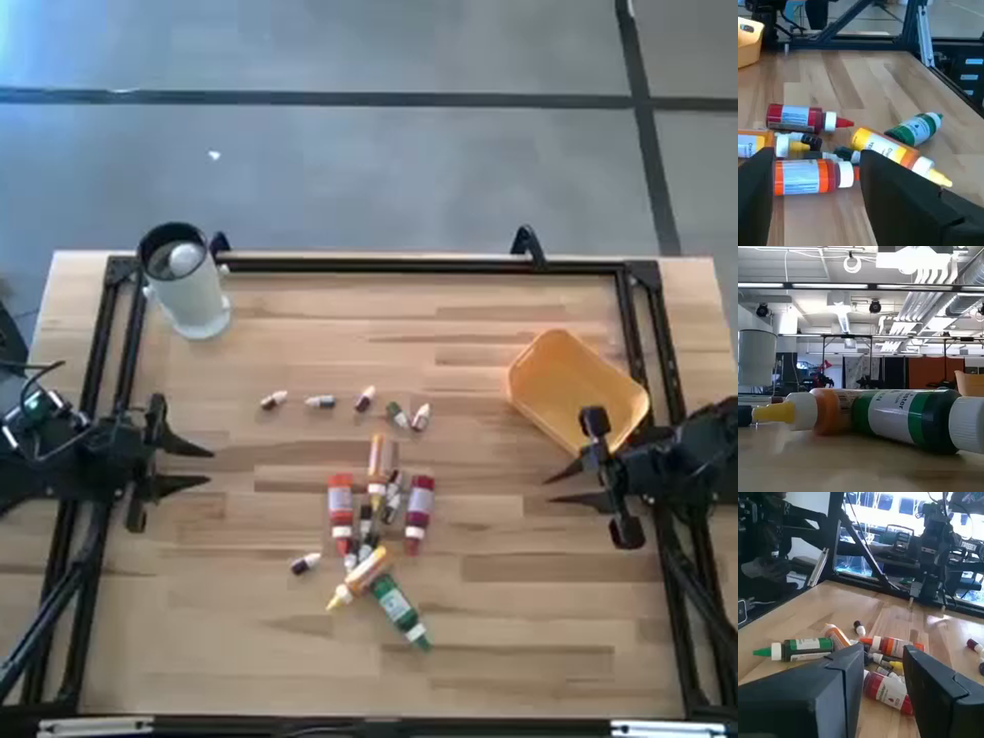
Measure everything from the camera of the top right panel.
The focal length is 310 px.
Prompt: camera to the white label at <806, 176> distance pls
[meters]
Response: 0.306

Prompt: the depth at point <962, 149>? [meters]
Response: 0.441

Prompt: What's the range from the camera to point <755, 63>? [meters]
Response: 0.630

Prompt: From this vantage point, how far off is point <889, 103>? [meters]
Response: 0.537

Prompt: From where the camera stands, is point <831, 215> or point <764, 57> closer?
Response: point <831, 215>

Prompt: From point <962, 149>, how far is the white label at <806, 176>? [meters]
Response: 0.229

